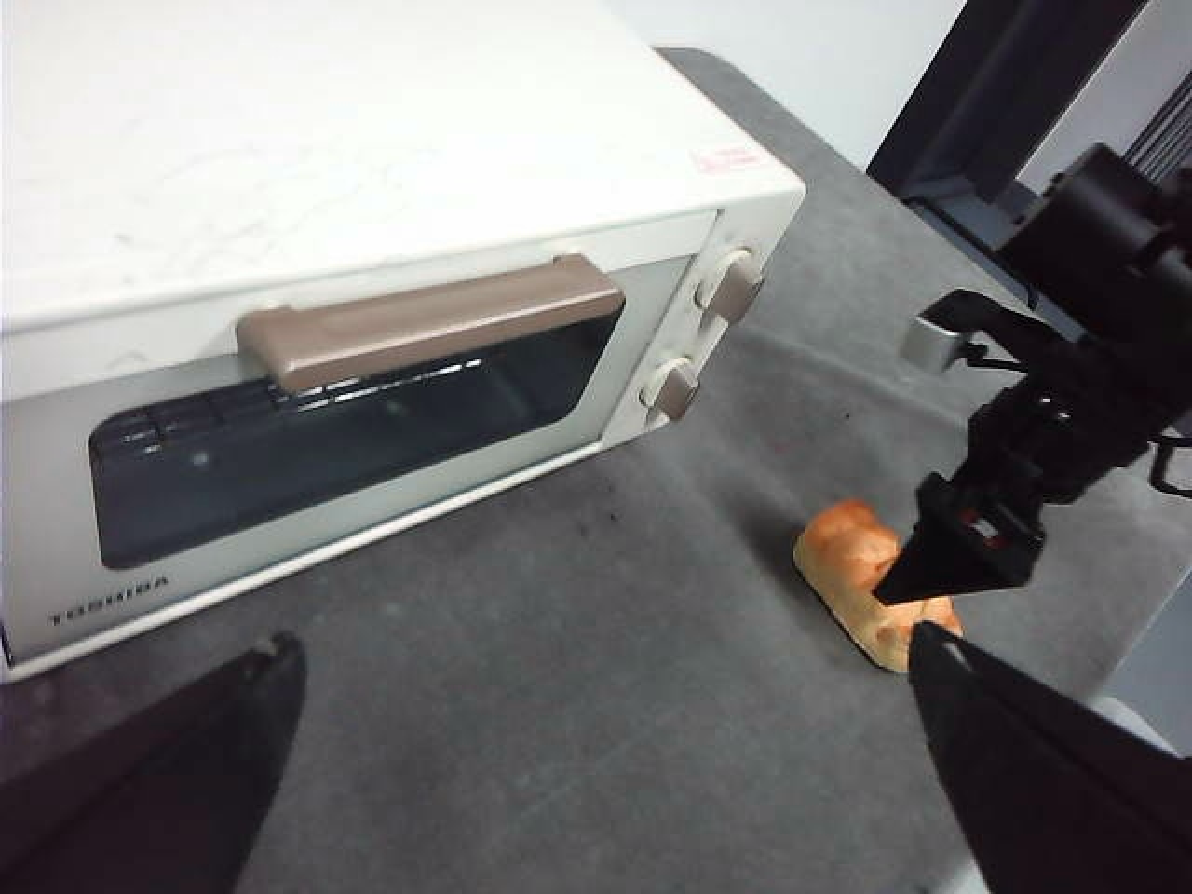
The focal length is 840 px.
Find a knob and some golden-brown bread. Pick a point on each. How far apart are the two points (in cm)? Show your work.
Knob: pixel (673, 386), depth ≈ 46.7 cm
Golden-brown bread: pixel (846, 548), depth ≈ 50.1 cm
Gap across the image ≈ 14.1 cm
Depth gap = 50.1 - 46.7 = 3.4 cm
Straight-line distance = √(gap across the image² + depth gap²) = √(14.1² + 3.4²) = 14.5 cm
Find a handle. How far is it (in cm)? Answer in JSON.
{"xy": [321, 345], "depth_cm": 24.4}
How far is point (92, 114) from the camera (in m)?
0.26
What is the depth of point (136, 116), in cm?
26.1
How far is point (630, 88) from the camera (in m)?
0.40
